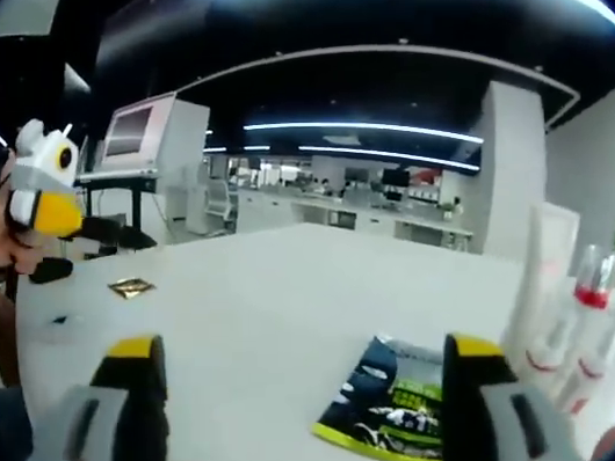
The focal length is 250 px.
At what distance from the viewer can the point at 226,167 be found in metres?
5.02

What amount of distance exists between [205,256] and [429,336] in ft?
1.53

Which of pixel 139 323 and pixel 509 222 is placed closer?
pixel 139 323

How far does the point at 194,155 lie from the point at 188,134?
17.99 inches

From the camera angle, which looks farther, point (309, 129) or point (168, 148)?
point (309, 129)

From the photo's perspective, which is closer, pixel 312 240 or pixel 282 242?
pixel 282 242

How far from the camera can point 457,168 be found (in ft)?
14.06

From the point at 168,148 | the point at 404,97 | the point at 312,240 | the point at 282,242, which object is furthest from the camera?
the point at 168,148

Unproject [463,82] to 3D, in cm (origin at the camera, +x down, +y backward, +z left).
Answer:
(-197.5, -230.0, -208.5)

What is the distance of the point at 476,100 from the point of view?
254.1cm

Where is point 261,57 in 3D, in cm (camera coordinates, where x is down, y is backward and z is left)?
(-245.2, -276.0, 62.8)

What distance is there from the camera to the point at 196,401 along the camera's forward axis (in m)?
0.15

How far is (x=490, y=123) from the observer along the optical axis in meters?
2.13

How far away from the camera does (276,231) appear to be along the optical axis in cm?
90.4

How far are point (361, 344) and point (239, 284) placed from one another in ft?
0.75

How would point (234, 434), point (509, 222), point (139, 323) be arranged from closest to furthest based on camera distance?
point (234, 434) → point (139, 323) → point (509, 222)

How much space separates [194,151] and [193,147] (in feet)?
0.25

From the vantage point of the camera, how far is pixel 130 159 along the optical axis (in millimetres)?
578

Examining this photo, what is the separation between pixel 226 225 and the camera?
141.87 inches

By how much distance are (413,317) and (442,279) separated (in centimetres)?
25.8

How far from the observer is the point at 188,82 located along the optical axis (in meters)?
3.54

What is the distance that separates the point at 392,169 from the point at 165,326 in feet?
17.14

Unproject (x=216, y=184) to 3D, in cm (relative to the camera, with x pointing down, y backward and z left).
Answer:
(-70.6, -350.5, 138.8)
